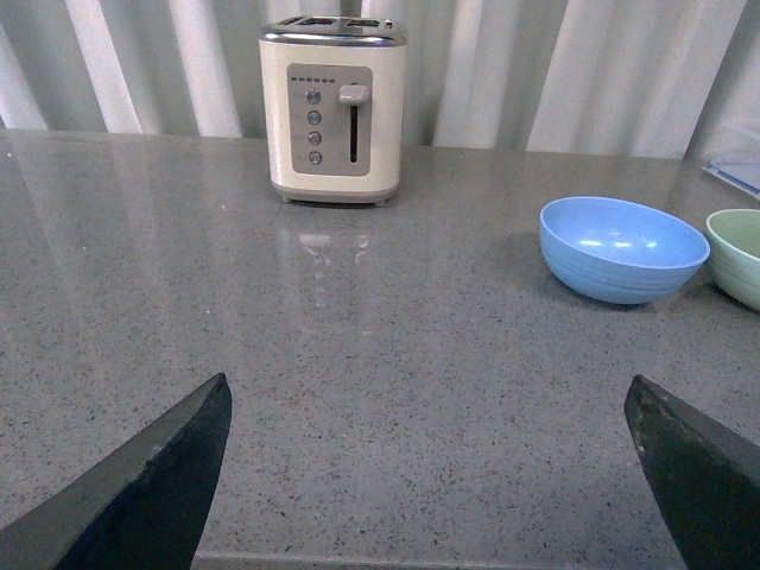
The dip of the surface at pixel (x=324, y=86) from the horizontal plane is 89 deg.
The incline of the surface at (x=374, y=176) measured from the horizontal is 86 deg.
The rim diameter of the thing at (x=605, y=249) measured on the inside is 0.124 metres.
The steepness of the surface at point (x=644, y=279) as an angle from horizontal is 74 deg.
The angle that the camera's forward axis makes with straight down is 59 deg.
